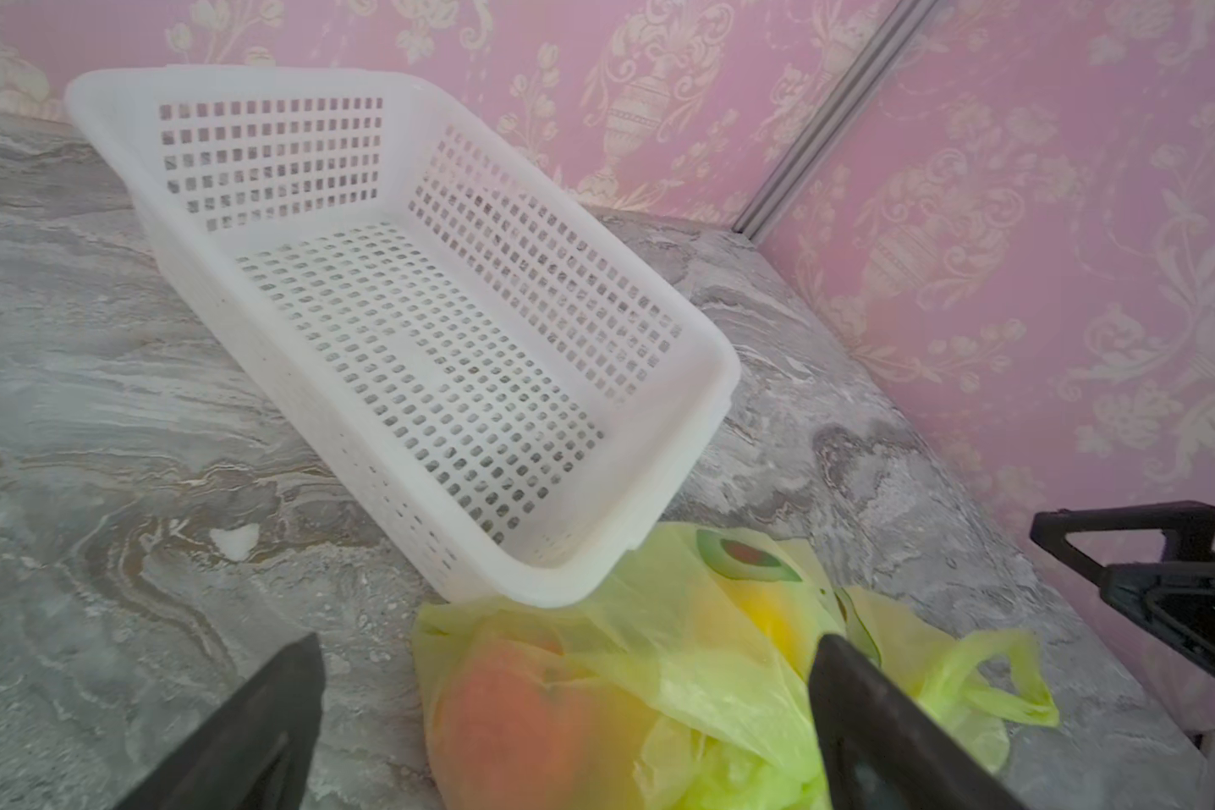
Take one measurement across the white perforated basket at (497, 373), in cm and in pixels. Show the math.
Actual size ≈ 35.6 cm
Opposite edges: (191, 67), (648, 531)
Size in the image = √((648 - 191)² + (531 - 67)²) = 651 px
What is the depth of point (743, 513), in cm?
45.7
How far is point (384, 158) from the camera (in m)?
0.481
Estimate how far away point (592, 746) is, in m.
0.204
